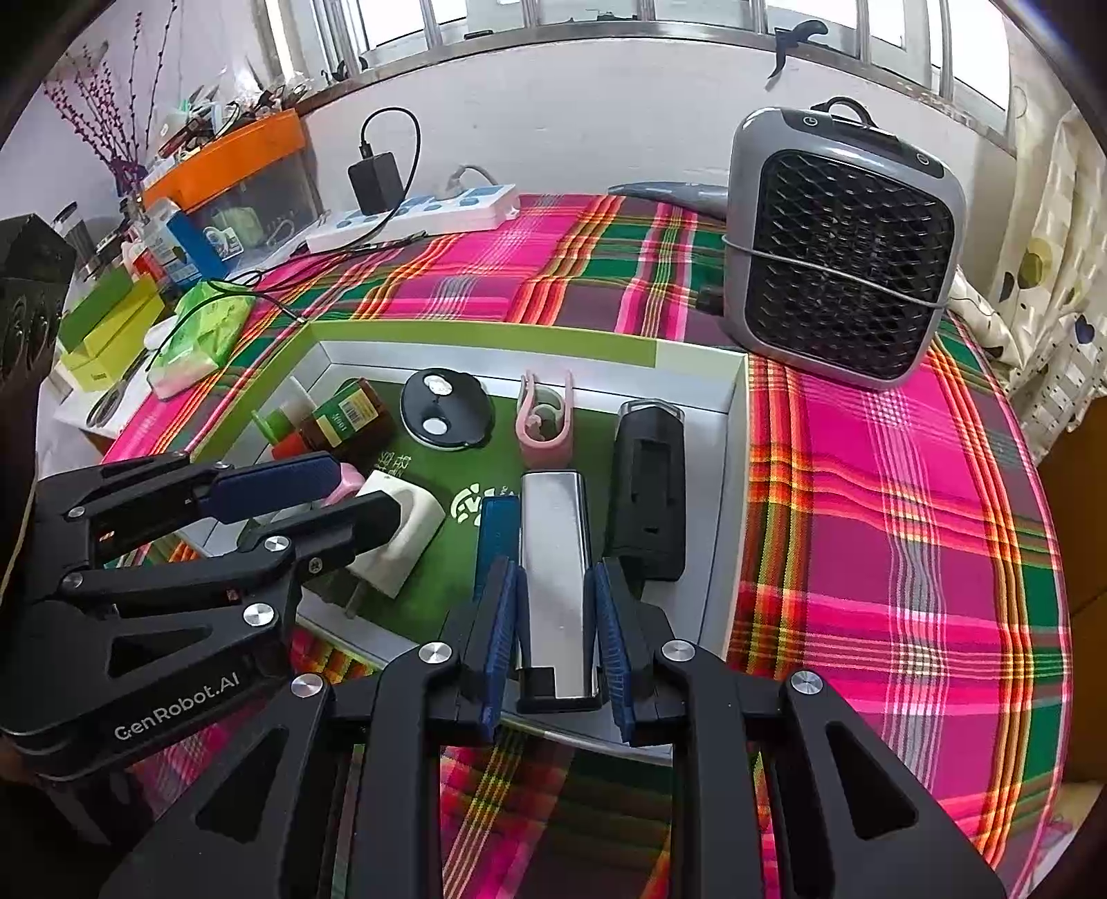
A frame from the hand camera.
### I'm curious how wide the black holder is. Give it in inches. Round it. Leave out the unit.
1

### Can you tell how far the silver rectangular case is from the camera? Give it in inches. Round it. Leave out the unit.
5

